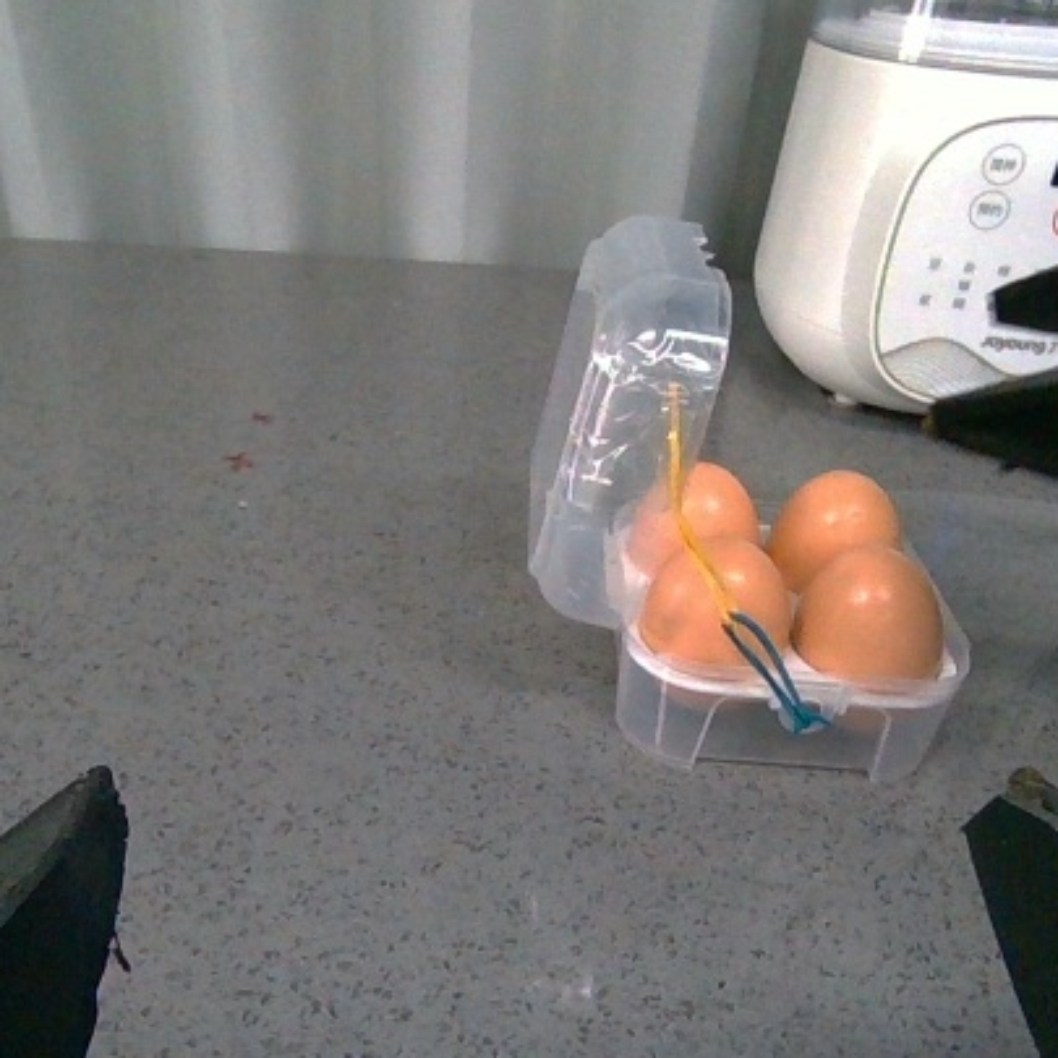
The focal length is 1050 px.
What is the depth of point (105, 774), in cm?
10.3
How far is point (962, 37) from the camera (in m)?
0.464
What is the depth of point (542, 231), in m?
0.741
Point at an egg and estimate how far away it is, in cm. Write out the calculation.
Pixel: (865, 617)
Edges: (798, 612), (941, 612)
Size in the image = 941 - 798 = 143 px
Real size ≈ 4.0 cm
Depth = focal length * real size / size in the image = 1050 * 4.0 / 143 = 29.4 cm
